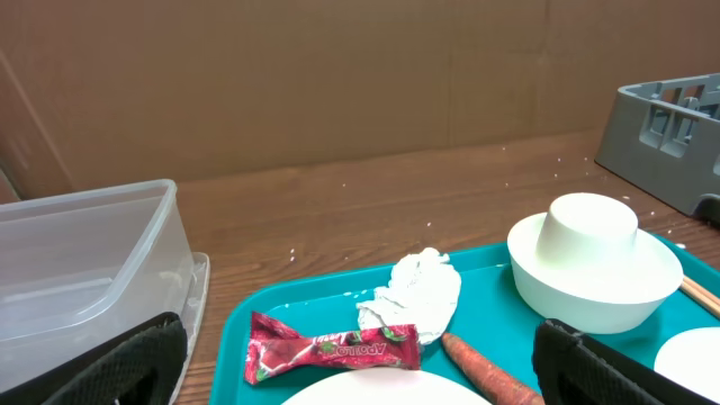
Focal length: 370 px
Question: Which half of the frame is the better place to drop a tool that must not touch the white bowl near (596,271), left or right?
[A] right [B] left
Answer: B

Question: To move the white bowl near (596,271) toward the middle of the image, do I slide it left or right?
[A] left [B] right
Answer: A

